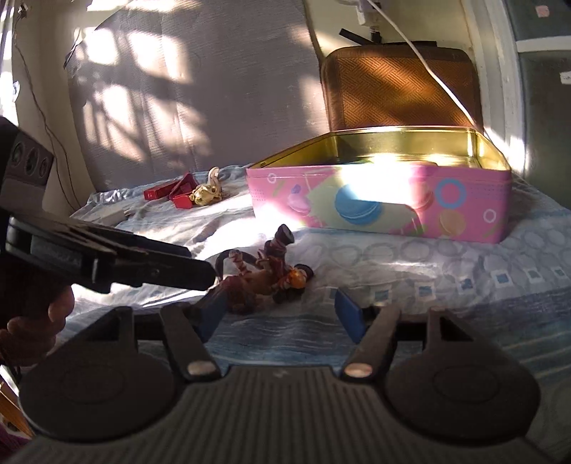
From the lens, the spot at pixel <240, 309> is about 191mm away.
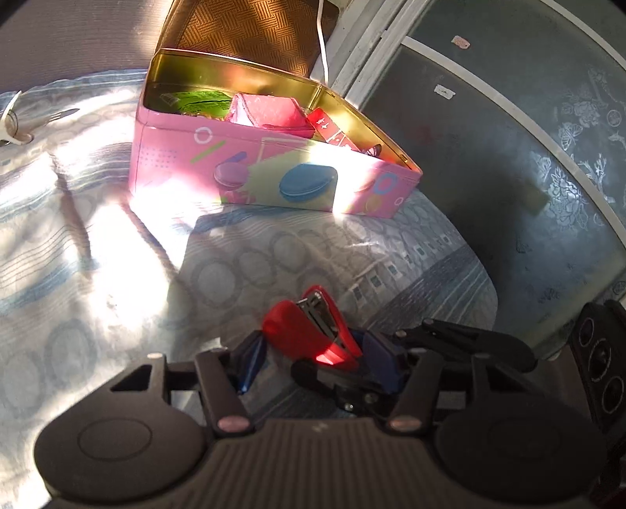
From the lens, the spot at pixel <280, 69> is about 499mm away.
